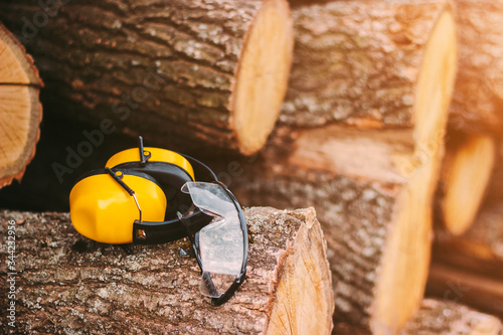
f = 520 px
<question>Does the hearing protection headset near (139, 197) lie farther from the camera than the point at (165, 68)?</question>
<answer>No.</answer>
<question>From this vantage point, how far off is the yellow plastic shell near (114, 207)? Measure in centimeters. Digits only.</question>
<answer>57.5</answer>
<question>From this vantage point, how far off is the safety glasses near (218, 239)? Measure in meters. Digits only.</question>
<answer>0.579</answer>
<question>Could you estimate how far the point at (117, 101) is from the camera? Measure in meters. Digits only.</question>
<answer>0.838</answer>
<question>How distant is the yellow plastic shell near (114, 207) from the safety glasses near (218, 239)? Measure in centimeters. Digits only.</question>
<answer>12.1</answer>
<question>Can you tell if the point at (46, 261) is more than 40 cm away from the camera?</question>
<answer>Yes.</answer>
